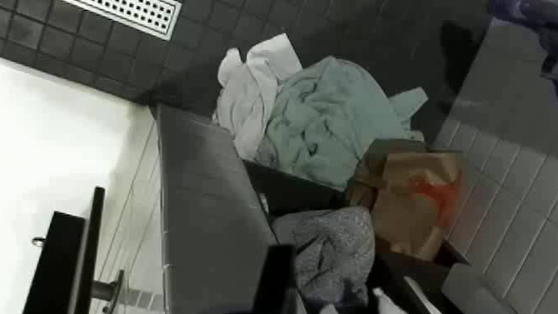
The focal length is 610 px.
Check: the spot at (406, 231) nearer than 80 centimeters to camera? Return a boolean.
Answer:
False
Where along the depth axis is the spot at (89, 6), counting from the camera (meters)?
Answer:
1.190
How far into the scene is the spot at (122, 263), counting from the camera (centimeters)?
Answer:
98.6
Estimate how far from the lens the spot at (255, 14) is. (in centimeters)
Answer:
126.3
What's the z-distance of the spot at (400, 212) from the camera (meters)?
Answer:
1.117
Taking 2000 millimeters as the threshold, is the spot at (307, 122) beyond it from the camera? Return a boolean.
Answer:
False
